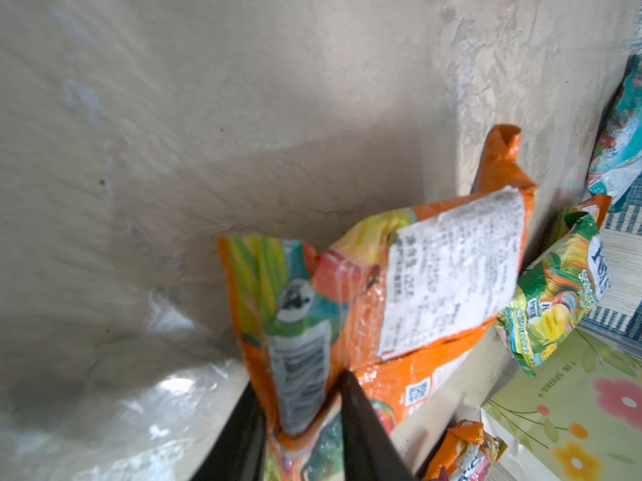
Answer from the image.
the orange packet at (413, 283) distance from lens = 3 inches
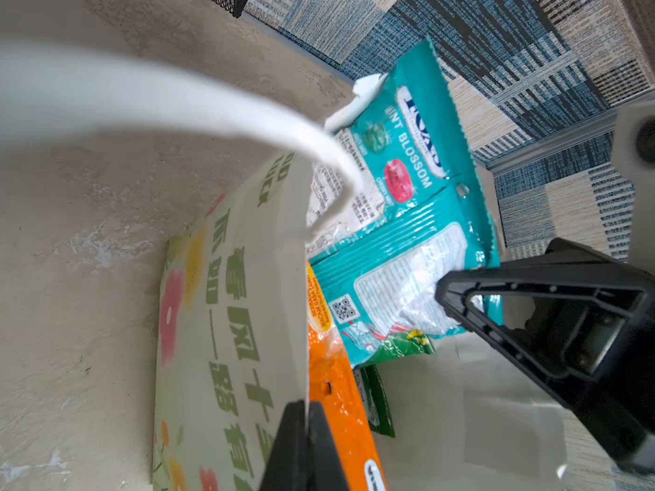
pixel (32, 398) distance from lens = 9 inches
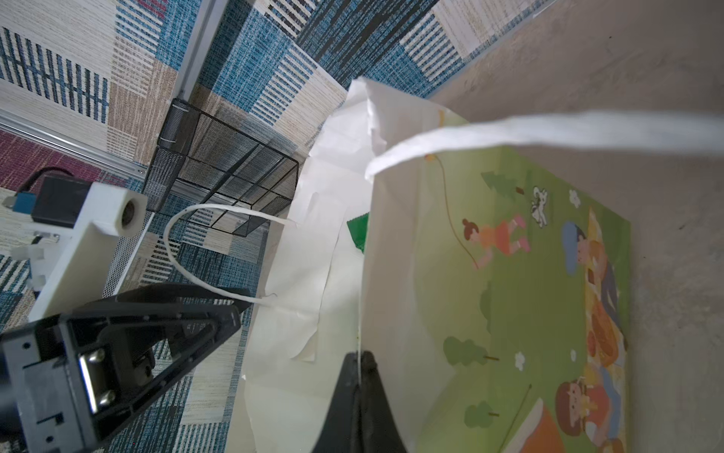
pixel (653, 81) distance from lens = 11 inches
